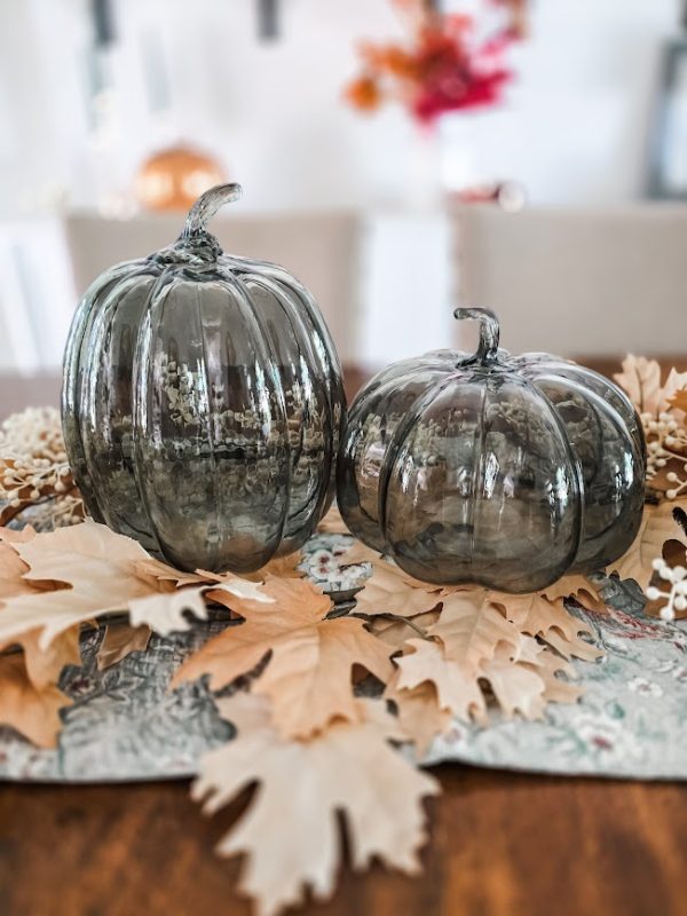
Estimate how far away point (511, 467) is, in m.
0.437
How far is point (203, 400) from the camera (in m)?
0.459
